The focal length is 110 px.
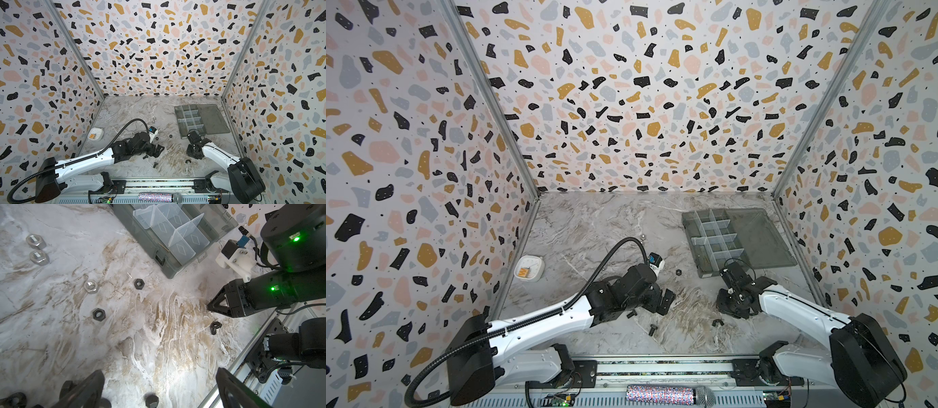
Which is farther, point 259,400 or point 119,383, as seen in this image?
point 119,383

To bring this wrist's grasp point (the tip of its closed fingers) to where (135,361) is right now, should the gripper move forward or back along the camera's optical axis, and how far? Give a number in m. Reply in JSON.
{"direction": "forward", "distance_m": 0.133}

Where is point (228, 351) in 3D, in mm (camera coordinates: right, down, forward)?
(174, 97, 294)

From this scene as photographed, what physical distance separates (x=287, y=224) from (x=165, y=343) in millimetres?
236

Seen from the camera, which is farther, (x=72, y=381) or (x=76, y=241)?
(x=76, y=241)

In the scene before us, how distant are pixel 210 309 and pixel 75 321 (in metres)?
0.304

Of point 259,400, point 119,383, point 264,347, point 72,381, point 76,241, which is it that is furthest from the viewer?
point 264,347

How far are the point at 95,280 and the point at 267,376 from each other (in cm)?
46.8

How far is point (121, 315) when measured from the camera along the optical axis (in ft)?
0.796

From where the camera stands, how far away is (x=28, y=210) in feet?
0.802

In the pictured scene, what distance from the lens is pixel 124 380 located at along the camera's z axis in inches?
8.40

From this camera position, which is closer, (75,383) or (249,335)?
(75,383)

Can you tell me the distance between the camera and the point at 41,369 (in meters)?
0.184

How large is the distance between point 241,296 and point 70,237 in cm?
37.4

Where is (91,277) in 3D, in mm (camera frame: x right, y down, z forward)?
(-148, -69, 246)

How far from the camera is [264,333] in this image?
34.3 centimetres

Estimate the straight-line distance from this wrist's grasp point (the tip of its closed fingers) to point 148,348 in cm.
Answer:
15.0

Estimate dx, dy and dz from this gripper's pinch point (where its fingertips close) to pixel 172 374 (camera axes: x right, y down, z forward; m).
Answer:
(0.025, 0.072, 0.147)

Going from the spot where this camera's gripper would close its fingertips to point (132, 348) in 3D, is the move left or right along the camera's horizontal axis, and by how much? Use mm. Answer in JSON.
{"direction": "left", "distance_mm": 57}

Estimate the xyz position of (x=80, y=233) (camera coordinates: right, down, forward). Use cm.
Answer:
(-18.5, -16.7, 26.4)

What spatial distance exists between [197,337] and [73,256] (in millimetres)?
325

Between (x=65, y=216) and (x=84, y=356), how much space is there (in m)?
0.297

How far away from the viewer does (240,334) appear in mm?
320

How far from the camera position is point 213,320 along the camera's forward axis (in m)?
0.307

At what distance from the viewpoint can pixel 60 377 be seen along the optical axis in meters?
0.189

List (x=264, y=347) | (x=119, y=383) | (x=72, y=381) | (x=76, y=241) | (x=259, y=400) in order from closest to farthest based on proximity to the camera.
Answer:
(x=259, y=400) → (x=72, y=381) → (x=119, y=383) → (x=76, y=241) → (x=264, y=347)

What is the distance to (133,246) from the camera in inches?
11.62
